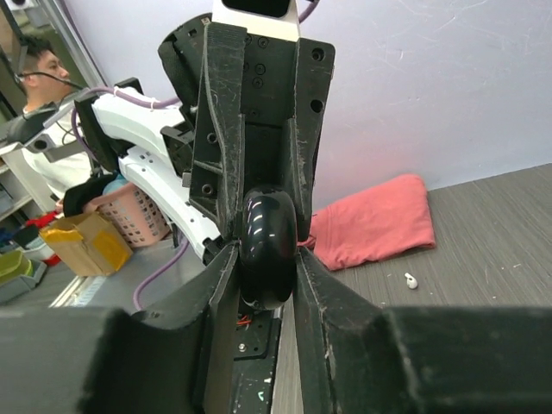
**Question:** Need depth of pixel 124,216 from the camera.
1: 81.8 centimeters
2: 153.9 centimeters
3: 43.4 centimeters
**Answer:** 1: 81.8 centimeters

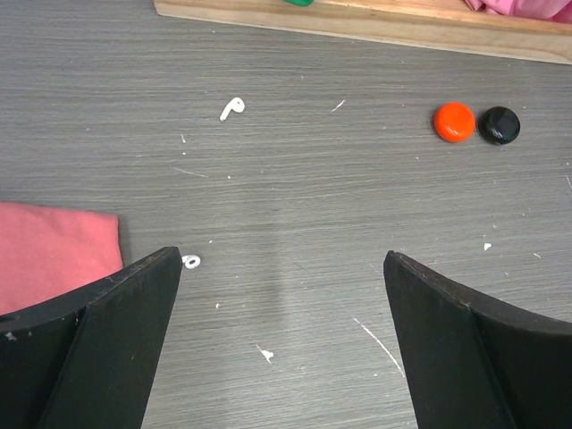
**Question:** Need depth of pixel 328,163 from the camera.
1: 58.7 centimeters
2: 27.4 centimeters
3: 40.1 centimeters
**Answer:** 3: 40.1 centimeters

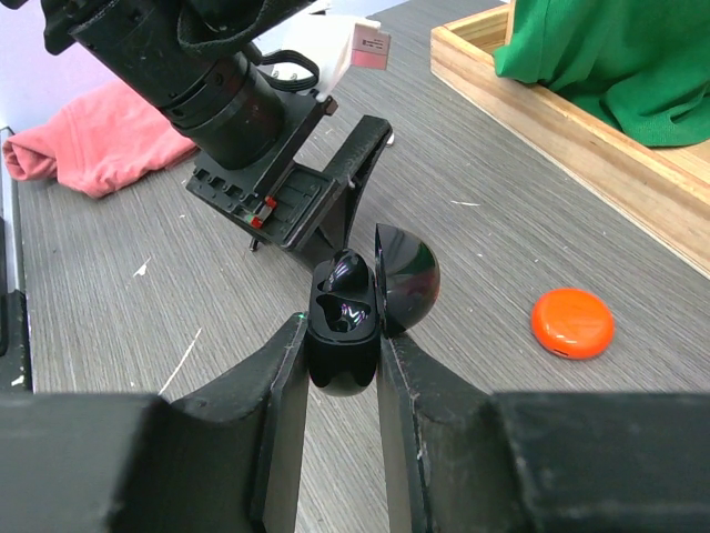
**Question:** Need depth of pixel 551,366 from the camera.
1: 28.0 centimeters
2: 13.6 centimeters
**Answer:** 1: 28.0 centimeters

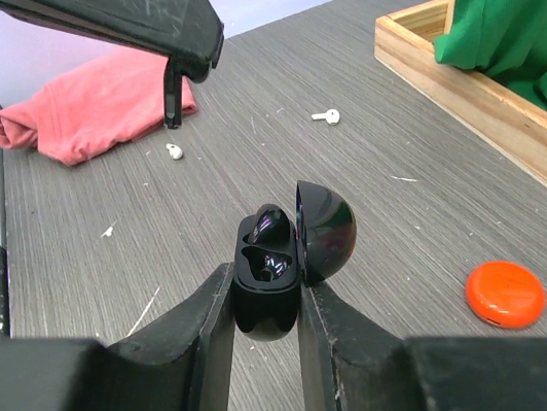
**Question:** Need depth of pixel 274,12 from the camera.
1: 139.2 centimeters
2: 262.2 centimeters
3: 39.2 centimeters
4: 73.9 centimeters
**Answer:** 4: 73.9 centimeters

